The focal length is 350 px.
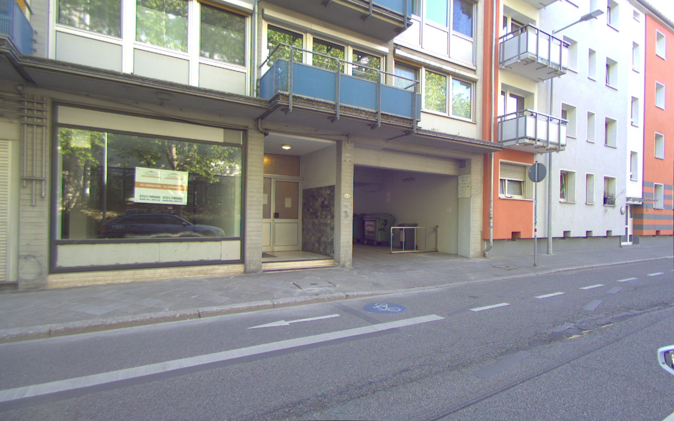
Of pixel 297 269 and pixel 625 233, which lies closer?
pixel 297 269

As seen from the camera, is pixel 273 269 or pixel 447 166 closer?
pixel 273 269

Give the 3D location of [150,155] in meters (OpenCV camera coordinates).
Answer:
(-6.82, -2.01, 12.46)

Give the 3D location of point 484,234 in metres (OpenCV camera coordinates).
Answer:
(5.16, 0.73, 12.28)

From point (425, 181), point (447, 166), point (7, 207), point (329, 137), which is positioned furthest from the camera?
point (425, 181)

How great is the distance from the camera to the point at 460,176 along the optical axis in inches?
488

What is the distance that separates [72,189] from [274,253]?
21.3 feet

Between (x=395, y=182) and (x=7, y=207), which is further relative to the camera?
(x=395, y=182)

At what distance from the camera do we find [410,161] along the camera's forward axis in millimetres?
11425

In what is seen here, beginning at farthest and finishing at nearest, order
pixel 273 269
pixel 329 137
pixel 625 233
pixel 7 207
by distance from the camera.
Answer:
pixel 625 233 > pixel 329 137 > pixel 273 269 > pixel 7 207

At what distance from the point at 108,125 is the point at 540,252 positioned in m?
14.4

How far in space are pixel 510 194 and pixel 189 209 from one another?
581 inches

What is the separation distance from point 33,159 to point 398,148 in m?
8.93

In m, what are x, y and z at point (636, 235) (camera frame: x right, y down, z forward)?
(16.25, 1.17, 18.93)

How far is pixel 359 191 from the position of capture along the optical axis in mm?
18290

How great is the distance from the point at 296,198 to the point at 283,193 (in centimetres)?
49

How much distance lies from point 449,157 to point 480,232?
279 centimetres

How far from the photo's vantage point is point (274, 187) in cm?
1110

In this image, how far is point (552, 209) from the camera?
14459 millimetres

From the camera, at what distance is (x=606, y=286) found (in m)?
7.76

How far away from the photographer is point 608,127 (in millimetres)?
17265

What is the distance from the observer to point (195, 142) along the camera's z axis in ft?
25.9

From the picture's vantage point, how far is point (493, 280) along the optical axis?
8377mm
